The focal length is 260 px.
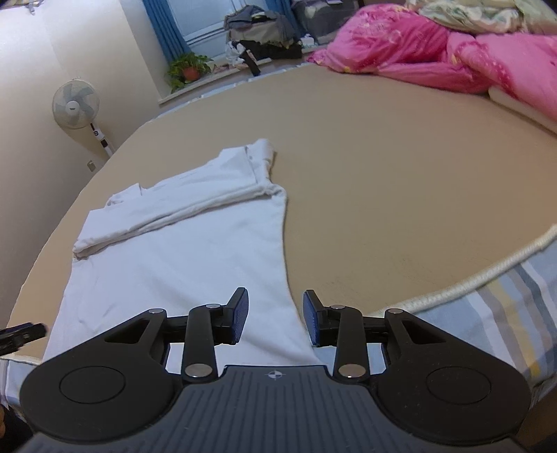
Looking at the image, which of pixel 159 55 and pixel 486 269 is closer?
pixel 486 269

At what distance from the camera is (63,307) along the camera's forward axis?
36.6cm

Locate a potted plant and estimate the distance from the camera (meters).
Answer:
(190, 70), 1.996 meters

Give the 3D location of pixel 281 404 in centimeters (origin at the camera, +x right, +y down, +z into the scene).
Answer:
(0.1, 3.7, 4.8)

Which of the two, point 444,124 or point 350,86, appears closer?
point 444,124

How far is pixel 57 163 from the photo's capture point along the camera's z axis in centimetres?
148.0

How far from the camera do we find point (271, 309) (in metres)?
0.267

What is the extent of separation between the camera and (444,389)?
44 mm

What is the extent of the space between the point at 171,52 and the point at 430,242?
283.4 cm

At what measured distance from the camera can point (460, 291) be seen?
222 mm

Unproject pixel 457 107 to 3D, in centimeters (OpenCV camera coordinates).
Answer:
(51.0, -35.4, 54.2)

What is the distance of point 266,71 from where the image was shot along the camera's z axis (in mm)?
1790

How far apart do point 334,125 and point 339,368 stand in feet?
2.056

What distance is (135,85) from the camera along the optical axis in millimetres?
1723

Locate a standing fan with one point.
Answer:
(75, 105)

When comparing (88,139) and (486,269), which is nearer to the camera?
(486,269)

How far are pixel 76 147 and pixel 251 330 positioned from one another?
240.2 centimetres

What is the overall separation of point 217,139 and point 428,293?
2.282 feet

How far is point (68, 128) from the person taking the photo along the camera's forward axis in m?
1.553
